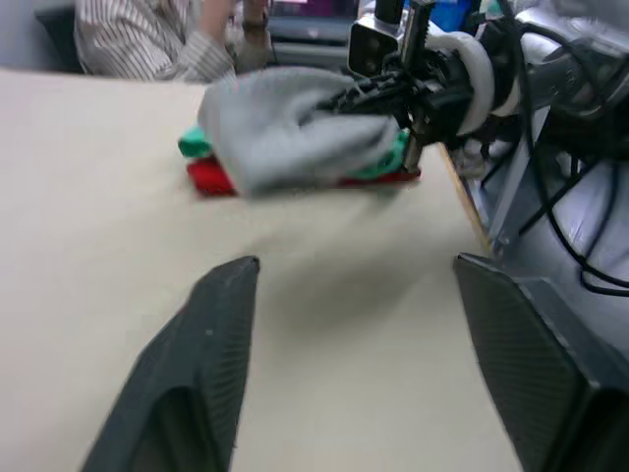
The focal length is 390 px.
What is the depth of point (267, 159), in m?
0.203
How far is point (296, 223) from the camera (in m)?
0.328
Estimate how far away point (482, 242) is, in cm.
32.3
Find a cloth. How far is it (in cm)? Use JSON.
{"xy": [144, 39], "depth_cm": 80.4}
